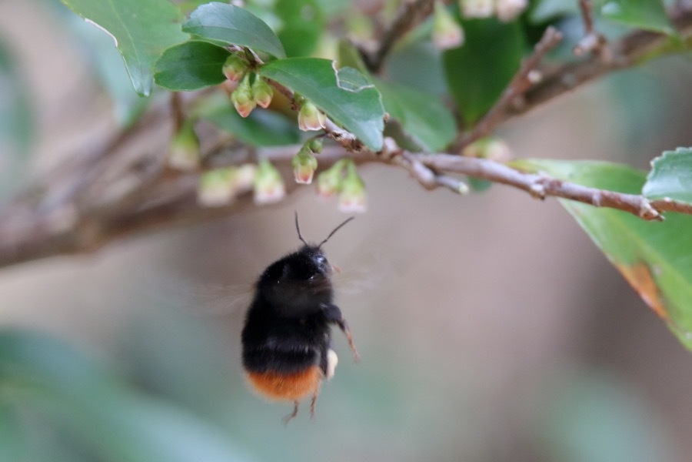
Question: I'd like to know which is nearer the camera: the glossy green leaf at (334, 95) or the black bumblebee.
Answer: The glossy green leaf, it seems.

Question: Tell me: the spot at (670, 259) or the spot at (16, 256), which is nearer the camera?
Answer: The spot at (670, 259) sits closer.

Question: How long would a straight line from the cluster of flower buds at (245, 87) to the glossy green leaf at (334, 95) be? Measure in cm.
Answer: It's about 0.9 cm.

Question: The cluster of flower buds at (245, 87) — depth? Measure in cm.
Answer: About 9.2 cm.

